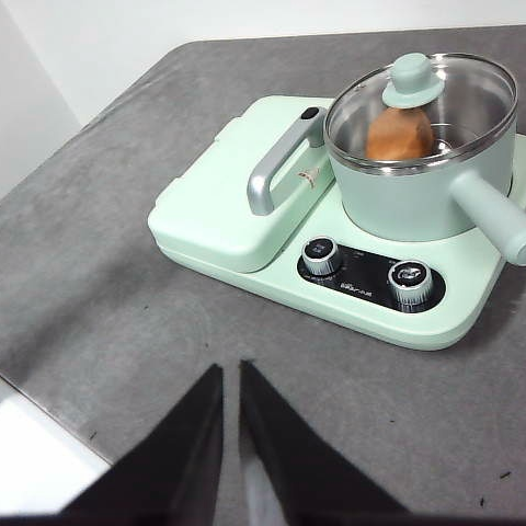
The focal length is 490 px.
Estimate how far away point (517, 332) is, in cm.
41.4
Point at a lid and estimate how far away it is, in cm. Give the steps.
Location: (465, 92)
Edges: (328, 114), (515, 114)
Apparent span = 515 − 328 = 187 px
Actual span ≈ 15.1 cm
Depth = focal length × actual span ÷ apparent span = 490 × 15.1 ÷ 187 = 39.6 cm
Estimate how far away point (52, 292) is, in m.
0.67
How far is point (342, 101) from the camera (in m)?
0.47
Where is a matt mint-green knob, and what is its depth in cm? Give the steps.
Location: (413, 87)
Edges: (394, 63), (421, 104)
Apparent span = √((421 − 394)² + (104 − 63)²) = 49 px
Actual span ≈ 3.9 cm
Depth = focal length × actual span ÷ apparent span = 490 × 3.9 ÷ 49 = 39.0 cm
